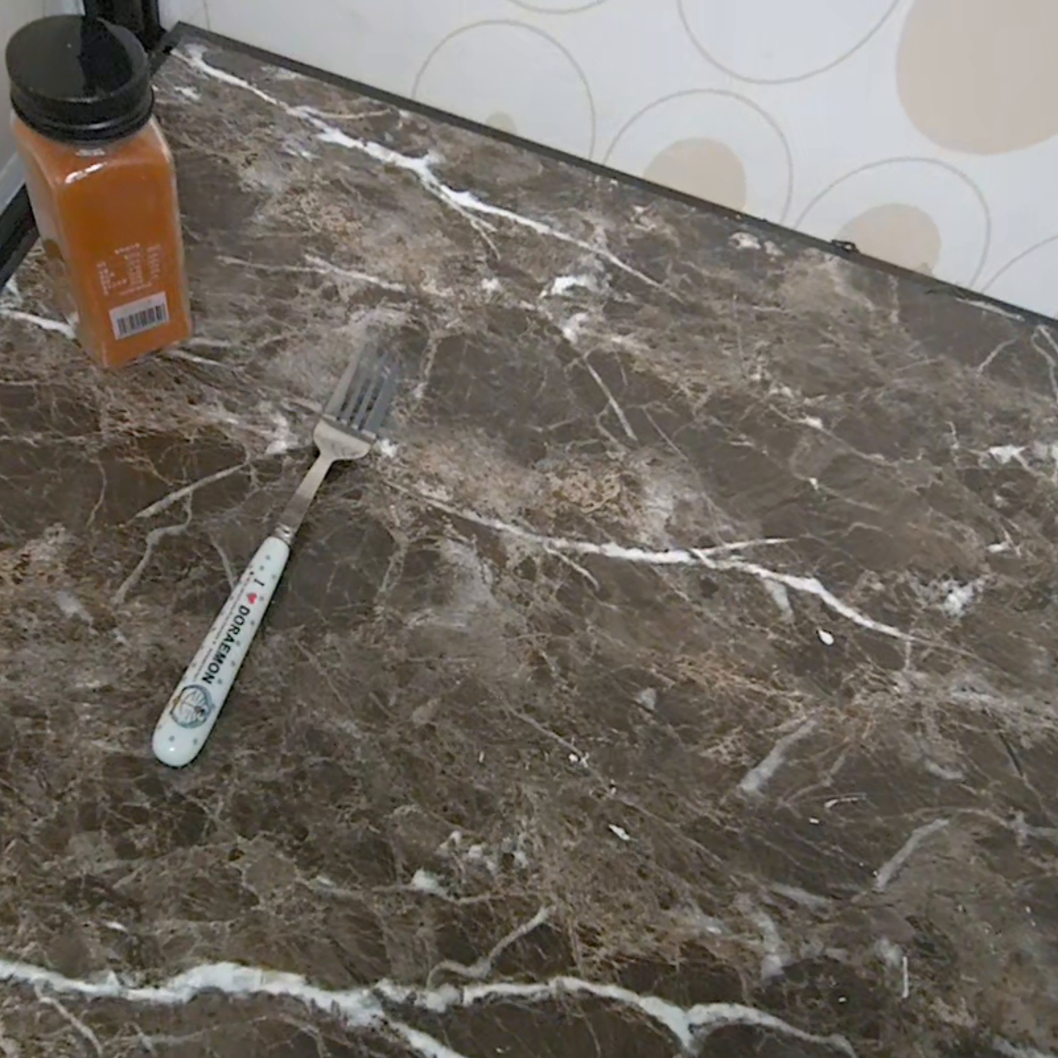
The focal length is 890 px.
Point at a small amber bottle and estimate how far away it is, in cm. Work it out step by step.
Location: (101, 169)
Edge pixels: (32, 203), (173, 170)
Apparent size = sqrt((173 - 32)^2 + (203 - 170)^2) = 145 px
True size ≈ 4.8 cm
Distance from the camera = focal length * true size / apparent size = 890 * 4.8 / 145 = 29.5 cm
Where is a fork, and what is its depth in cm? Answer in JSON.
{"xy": [365, 395], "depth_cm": 36.9}
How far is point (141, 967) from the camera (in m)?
0.263
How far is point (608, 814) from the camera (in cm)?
30.6
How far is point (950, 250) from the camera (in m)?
0.491
